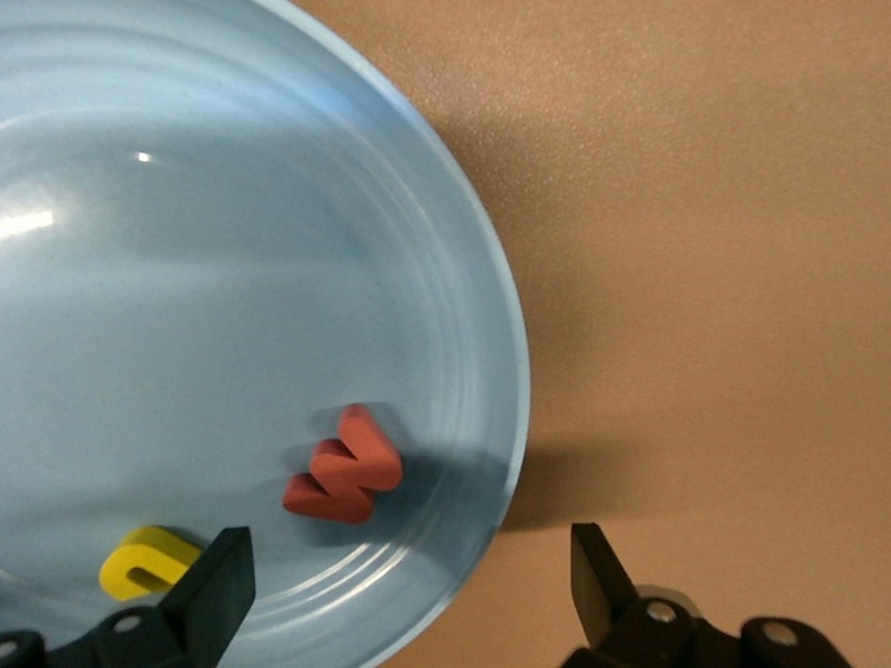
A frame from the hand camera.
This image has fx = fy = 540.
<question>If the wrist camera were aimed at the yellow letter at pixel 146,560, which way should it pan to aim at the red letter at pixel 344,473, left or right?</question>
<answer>Right</answer>
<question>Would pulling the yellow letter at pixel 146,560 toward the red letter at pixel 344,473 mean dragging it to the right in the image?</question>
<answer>Yes</answer>
